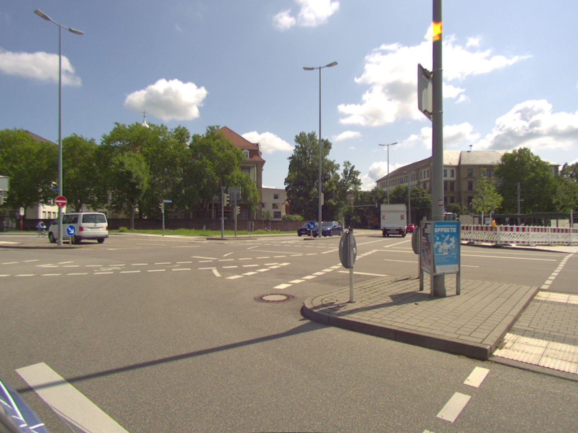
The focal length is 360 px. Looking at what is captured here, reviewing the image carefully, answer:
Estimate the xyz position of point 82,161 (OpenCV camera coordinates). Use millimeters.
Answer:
(-36851, -9557, 64688)

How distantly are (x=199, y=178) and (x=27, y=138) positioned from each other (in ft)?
118

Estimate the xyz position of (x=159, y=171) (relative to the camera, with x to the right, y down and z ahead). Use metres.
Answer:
(-22.00, -7.46, 61.28)

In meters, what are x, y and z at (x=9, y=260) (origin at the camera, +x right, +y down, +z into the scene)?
(-11.62, 1.78, 15.16)

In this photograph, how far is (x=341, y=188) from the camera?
7928 centimetres

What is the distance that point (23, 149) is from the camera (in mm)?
64154

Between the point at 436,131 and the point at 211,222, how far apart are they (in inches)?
2468

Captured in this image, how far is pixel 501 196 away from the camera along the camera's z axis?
34342 millimetres

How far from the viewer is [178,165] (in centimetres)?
6155

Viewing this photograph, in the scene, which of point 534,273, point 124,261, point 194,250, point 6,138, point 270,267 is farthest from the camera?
point 6,138

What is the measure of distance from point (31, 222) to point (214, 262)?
2741 inches

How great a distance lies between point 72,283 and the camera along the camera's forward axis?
8.84 metres

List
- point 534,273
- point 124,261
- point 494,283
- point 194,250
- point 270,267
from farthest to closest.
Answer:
point 194,250 > point 124,261 > point 270,267 > point 534,273 > point 494,283

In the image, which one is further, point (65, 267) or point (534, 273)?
point (65, 267)

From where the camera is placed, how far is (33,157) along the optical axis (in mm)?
65628

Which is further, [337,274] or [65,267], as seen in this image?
[65,267]

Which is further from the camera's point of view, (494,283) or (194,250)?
(194,250)

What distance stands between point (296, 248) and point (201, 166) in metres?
45.2

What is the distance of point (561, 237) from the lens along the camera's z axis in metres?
20.9

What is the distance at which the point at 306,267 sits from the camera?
11647mm

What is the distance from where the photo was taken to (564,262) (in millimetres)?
11637

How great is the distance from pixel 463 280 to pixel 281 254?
995 centimetres

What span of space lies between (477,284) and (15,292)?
32.2 feet
